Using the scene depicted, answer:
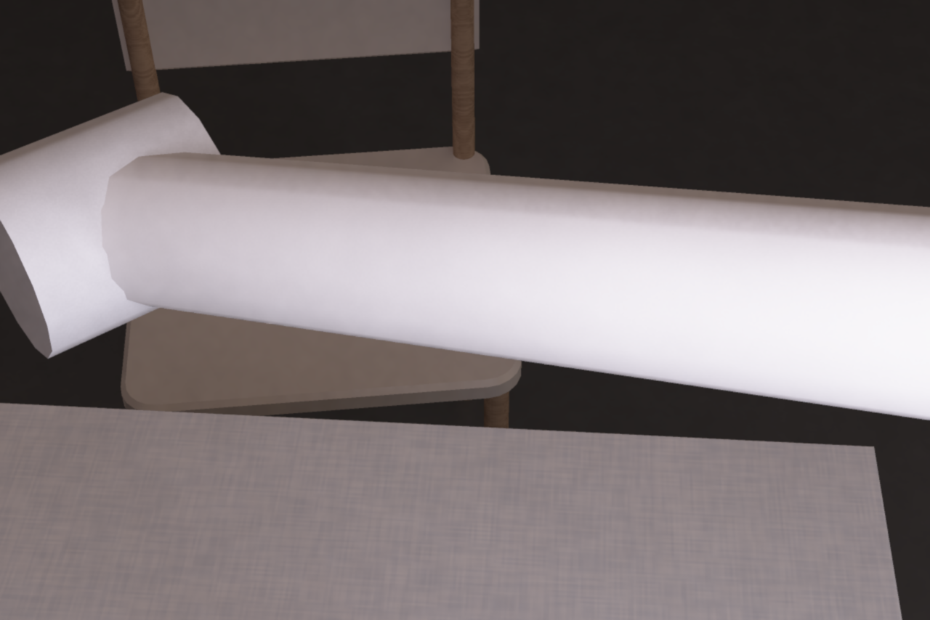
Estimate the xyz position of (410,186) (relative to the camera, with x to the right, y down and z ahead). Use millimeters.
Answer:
(-16, -37, 442)

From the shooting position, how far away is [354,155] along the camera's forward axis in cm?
187.0

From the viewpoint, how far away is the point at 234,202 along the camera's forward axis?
46.6 centimetres

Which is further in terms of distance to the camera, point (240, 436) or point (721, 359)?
point (240, 436)

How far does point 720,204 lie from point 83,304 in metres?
0.22

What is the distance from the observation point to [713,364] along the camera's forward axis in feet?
1.28

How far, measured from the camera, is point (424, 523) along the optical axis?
1048 millimetres

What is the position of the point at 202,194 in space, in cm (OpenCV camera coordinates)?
(-8.5, -3.7, 47.4)

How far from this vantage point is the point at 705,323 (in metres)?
0.38

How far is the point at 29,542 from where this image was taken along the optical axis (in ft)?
3.41

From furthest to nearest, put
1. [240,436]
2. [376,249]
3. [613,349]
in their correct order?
[240,436] > [376,249] > [613,349]

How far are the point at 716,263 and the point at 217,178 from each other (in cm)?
17.7

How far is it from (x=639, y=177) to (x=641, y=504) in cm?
154.9

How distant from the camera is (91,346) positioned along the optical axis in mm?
2272

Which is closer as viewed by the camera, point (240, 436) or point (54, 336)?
point (54, 336)

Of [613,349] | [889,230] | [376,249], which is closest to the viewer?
[889,230]

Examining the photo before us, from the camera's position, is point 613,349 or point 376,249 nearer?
point 613,349

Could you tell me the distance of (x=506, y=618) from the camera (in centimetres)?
99.1

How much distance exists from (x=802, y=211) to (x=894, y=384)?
2.03 inches

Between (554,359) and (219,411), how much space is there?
119.6 centimetres

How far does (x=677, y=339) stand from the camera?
0.39m

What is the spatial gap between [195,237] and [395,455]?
0.64 metres

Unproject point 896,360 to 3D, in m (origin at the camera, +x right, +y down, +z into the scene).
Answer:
(0.106, 0.012, 0.360)
